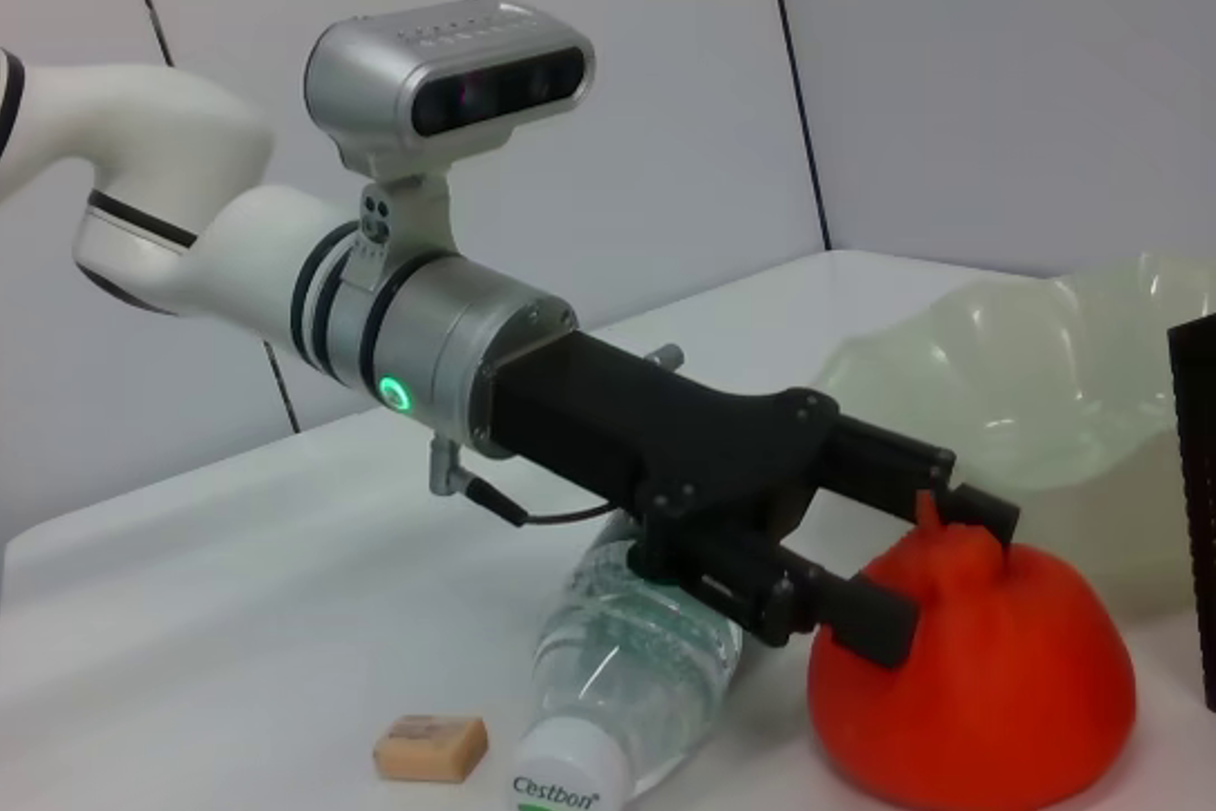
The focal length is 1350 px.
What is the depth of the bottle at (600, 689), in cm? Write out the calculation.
Physical size ≈ 5.4 cm
Edges: (536, 654), (698, 744)
Size in the image = √((698 − 536)² + (744 − 654)²) = 185 px
Depth = focal length × physical size / size in the image = 1350 × 5.4 / 185 = 39.4 cm
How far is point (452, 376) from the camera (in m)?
0.41
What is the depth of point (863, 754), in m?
0.36
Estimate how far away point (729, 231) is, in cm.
96.1
